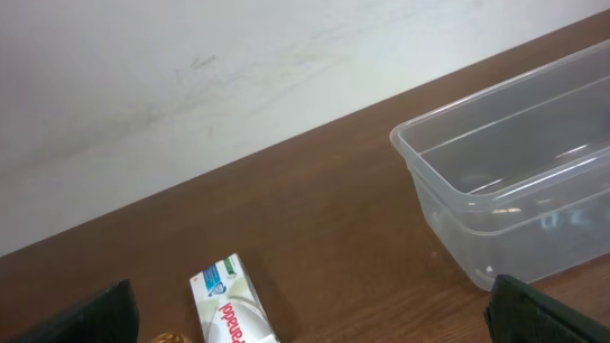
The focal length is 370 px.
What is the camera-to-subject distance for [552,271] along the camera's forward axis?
25.5cm

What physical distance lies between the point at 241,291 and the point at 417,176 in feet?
0.583

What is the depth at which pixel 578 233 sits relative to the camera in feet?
0.777

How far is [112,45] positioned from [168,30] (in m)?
0.085

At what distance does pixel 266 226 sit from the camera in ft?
1.441

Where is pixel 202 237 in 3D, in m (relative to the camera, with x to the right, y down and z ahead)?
(-0.131, 0.084, 0.471)

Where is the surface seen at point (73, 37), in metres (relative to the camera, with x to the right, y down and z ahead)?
(-0.334, -0.194, 0.531)

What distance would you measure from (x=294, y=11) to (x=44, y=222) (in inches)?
22.09

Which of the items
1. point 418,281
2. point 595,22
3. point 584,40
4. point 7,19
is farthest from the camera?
point 595,22

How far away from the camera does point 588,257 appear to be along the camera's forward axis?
254 millimetres

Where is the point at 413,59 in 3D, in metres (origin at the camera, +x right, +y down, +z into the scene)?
(0.185, -0.191, 0.614)

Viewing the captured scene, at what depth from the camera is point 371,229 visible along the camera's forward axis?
0.370 m

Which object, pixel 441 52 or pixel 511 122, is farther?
pixel 441 52

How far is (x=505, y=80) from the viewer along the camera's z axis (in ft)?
1.768

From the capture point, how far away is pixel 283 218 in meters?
0.442

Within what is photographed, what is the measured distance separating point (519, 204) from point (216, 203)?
0.411 metres

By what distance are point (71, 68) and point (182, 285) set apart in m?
0.379

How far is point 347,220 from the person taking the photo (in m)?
0.397

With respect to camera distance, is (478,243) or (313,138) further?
(313,138)

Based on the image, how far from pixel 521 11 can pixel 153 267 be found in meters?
0.699

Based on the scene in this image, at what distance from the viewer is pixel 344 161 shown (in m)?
0.502

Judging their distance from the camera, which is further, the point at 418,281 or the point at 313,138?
the point at 313,138

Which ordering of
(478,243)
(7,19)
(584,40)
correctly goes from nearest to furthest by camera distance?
(478,243)
(7,19)
(584,40)
